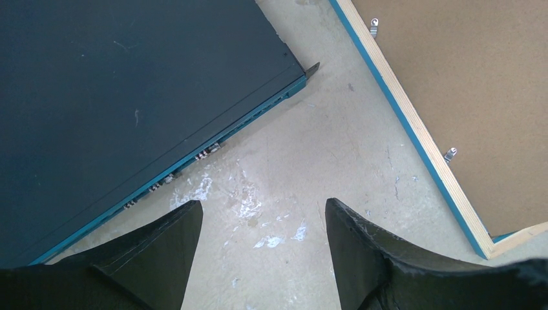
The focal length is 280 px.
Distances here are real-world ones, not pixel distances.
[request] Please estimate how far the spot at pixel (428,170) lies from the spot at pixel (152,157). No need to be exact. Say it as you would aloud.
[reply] thirteen inches
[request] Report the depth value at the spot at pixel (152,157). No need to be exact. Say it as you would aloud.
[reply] twelve inches
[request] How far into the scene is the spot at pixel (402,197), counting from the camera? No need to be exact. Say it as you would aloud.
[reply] thirteen inches
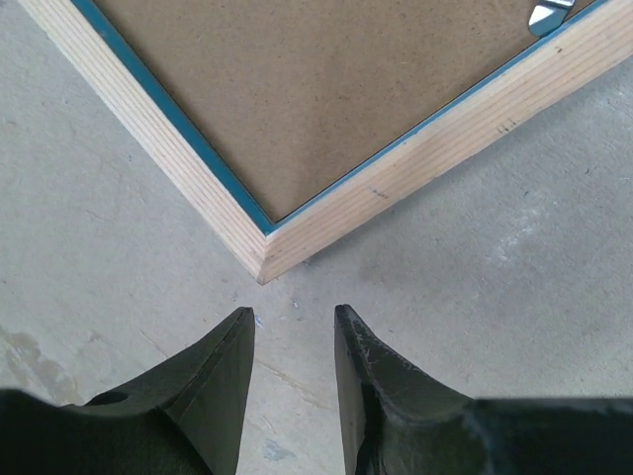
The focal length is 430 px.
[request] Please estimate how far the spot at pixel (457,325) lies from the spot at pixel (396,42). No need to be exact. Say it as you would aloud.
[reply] four inches
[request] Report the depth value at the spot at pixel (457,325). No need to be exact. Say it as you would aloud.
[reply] six inches
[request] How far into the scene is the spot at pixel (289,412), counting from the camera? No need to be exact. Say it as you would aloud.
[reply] eight inches
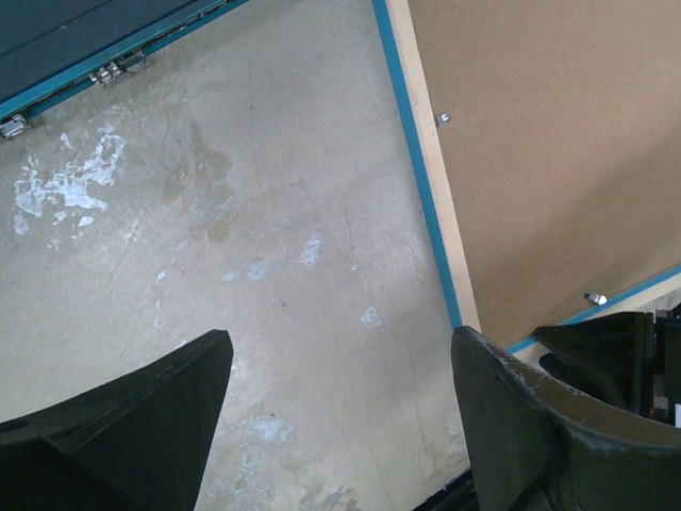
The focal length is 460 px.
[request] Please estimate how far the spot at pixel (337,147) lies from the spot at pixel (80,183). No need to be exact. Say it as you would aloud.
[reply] six inches
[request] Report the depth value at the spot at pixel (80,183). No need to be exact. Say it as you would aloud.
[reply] eleven inches
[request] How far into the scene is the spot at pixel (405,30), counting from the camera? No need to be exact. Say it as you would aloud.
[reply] twelve inches
